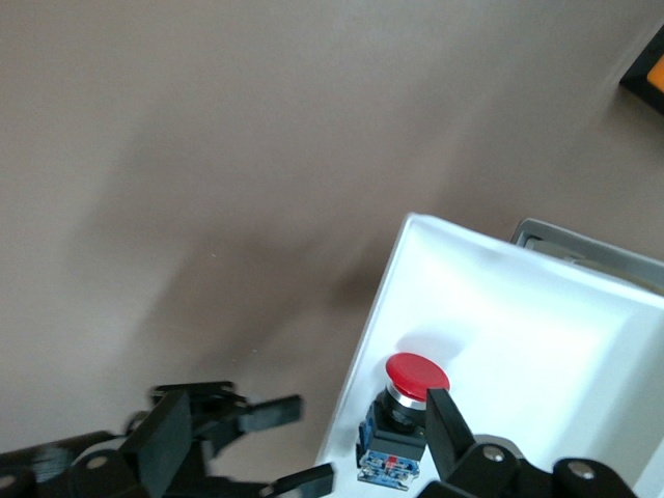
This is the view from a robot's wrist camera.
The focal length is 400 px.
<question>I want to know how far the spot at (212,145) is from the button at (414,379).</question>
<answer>26.9 cm</answer>
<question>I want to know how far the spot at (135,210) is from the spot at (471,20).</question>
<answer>34.7 cm</answer>
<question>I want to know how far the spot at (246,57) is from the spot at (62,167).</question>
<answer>20.2 cm</answer>
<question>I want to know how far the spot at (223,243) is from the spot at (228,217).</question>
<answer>2.7 cm</answer>
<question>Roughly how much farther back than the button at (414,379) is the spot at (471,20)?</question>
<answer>10.5 cm</answer>
